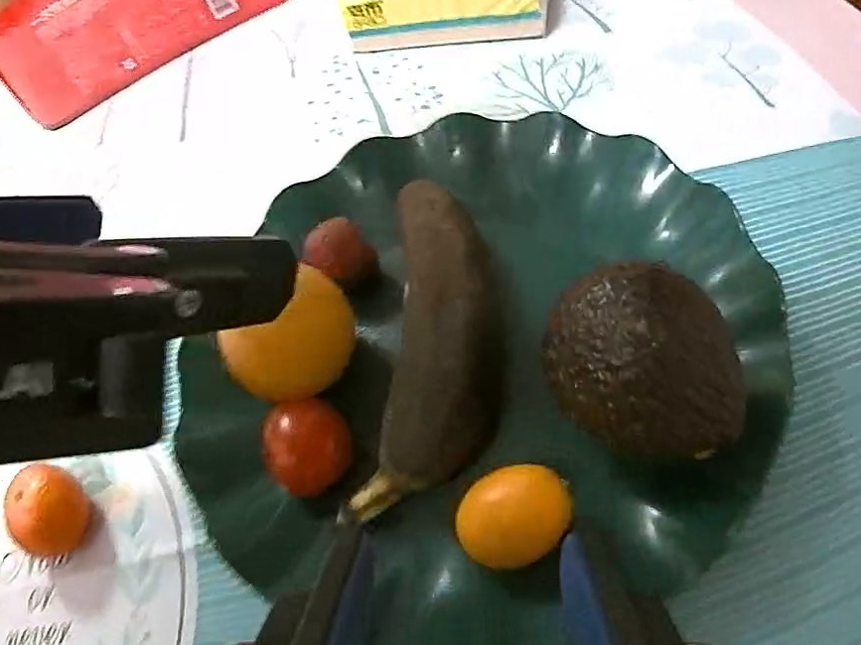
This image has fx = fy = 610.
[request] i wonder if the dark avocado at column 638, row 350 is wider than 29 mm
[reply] yes
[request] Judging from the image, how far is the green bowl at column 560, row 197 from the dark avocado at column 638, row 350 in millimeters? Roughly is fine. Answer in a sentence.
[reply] Taking depth into account, the green bowl at column 560, row 197 and the dark avocado at column 638, row 350 are 117 mm apart.
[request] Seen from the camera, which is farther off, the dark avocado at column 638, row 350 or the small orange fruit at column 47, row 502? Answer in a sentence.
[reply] When the dark avocado at column 638, row 350 and the small orange fruit at column 47, row 502 are compared by camera distance, the farther is the small orange fruit.
